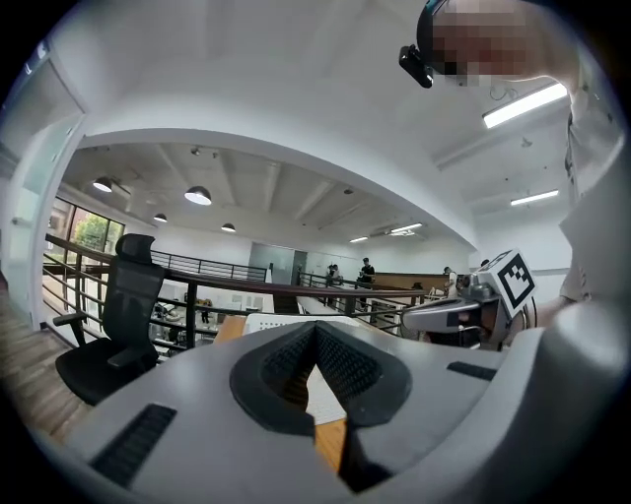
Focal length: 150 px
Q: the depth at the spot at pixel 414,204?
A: ~1.76 meters
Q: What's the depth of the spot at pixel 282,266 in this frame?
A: ~6.82 meters
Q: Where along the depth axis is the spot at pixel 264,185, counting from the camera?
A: ~4.59 meters
